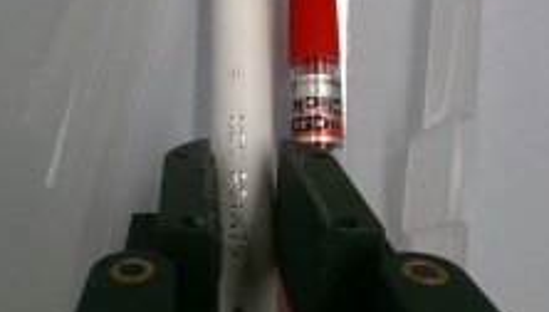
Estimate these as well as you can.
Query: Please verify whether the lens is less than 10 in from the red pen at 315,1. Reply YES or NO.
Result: YES
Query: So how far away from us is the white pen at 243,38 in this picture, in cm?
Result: 10.1 cm
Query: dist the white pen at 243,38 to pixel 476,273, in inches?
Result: 3.0 in
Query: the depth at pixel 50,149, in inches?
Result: 4.6 in
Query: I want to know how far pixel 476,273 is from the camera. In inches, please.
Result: 5.1 in
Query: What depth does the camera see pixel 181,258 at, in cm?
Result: 7.2 cm
